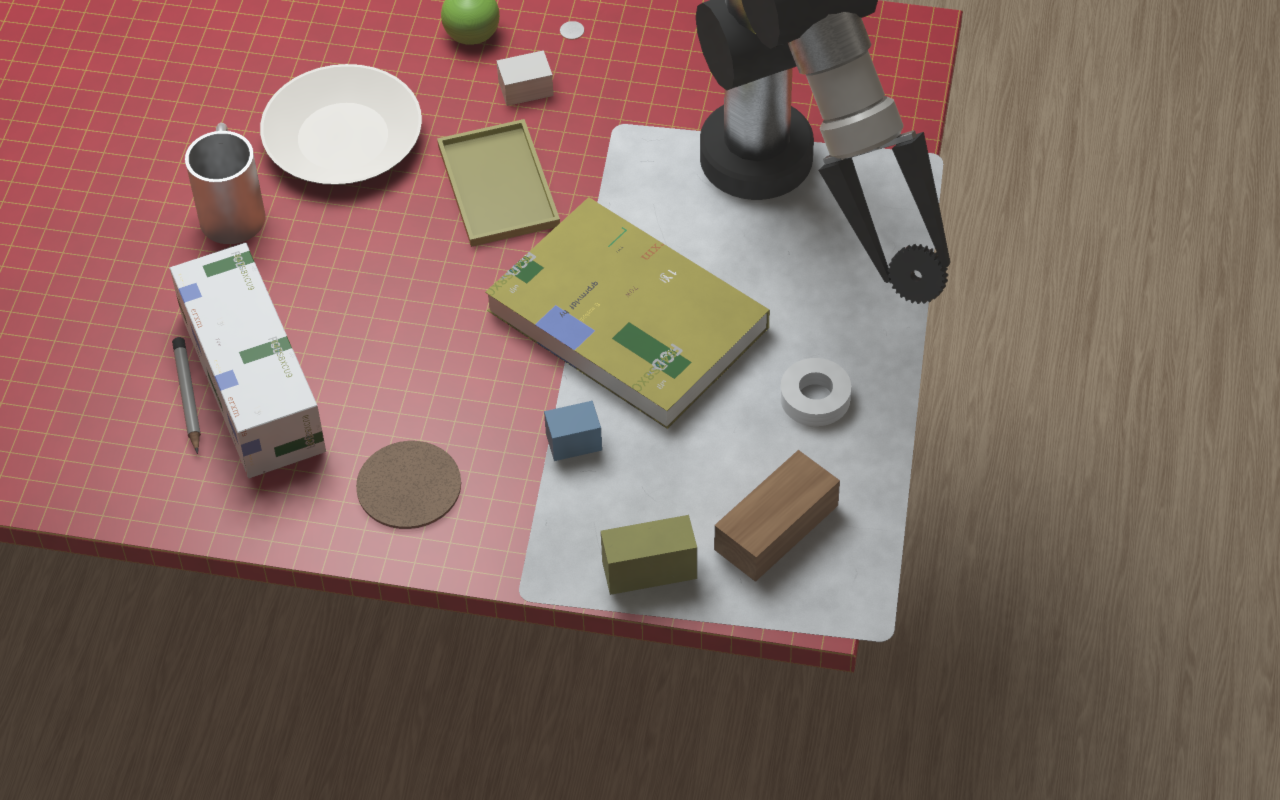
The camera depth at the block at x=525, y=78 is 9.1 ft.
The book at x=628, y=311 lies at a distance from the block at x=525, y=78 of about 1.1 ft.
The Euclidean distance from the tray at x=498, y=182 to point x=423, y=367 measures 0.8 ft.
Along the camera's viewing axis, point x=598, y=253 is 8.6 ft out.
Point x=495, y=190 and point x=787, y=168 sit about 1.0 ft from each other.
The real-world distance between point x=518, y=161 and point x=605, y=295 is approximately 0.7 ft.
Point x=692, y=609 and point x=598, y=253 are 1.3 ft apart.
From the viewpoint of this photo, the tray at x=498, y=182 is 8.9 ft away.
